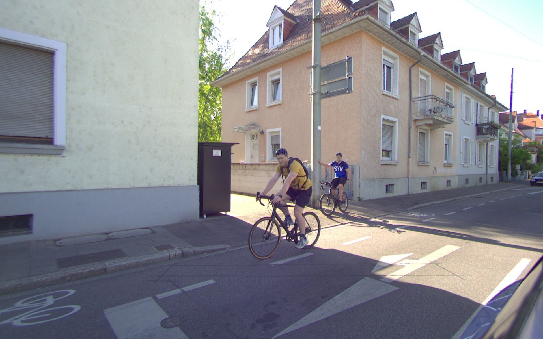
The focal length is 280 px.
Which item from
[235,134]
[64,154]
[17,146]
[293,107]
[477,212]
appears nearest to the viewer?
[17,146]

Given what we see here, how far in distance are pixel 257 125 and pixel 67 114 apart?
1247cm

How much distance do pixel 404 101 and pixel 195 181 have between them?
12.2m

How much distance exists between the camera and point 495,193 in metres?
17.0

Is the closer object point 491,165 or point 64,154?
point 64,154

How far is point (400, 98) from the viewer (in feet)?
47.1

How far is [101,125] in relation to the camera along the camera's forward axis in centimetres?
583

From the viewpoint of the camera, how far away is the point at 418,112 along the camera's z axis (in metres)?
15.6

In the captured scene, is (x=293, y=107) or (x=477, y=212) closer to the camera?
(x=477, y=212)

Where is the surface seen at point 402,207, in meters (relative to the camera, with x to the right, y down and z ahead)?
(5.06, 1.51, 10.58)

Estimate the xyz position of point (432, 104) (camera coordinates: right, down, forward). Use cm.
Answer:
(997, -361, 1698)

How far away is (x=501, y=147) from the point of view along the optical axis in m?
28.7

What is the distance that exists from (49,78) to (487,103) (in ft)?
101

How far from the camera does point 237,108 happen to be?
19393 mm

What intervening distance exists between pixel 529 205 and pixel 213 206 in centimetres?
1289

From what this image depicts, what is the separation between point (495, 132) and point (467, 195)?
1699cm

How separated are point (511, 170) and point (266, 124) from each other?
100 ft

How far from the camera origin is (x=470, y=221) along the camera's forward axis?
800 centimetres

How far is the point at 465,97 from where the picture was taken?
68.4ft

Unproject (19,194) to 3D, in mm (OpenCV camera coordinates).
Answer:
(-4397, 488, 4975)

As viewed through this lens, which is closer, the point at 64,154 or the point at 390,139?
the point at 64,154

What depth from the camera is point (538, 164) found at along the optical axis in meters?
44.6

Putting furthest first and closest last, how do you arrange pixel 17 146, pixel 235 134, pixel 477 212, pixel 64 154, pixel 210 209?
pixel 235 134
pixel 477 212
pixel 210 209
pixel 64 154
pixel 17 146
